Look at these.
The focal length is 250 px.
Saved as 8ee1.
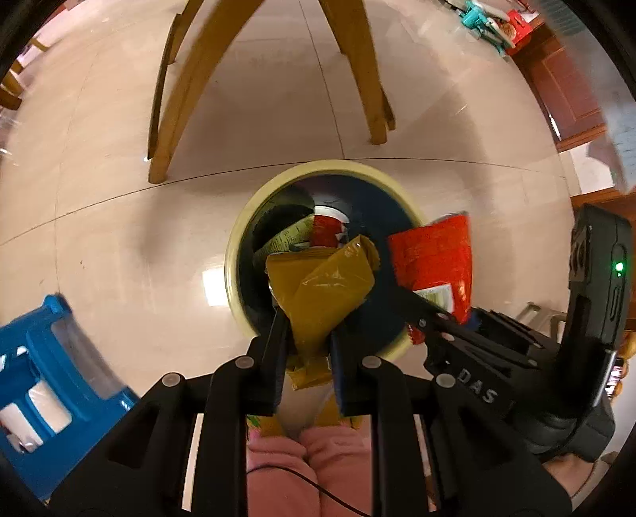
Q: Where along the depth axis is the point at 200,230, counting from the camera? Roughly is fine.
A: 47 centimetres
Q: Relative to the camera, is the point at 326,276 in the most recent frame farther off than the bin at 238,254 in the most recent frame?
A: no
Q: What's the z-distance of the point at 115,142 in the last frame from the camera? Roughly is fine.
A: 43 centimetres
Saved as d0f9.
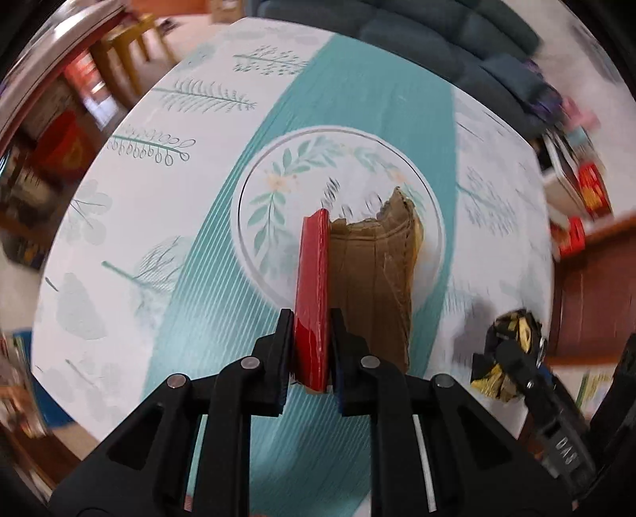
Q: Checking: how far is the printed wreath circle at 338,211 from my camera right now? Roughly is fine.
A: 20 centimetres
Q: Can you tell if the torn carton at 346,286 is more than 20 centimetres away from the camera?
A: no
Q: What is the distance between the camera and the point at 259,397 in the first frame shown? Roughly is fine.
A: 6 centimetres
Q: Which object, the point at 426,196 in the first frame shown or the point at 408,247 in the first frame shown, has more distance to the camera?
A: the point at 426,196 in the first frame shown
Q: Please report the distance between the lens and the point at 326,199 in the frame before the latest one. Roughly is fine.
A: 35 centimetres
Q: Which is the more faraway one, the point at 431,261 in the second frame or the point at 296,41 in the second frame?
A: the point at 296,41 in the second frame
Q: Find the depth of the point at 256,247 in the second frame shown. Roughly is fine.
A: 19 centimetres
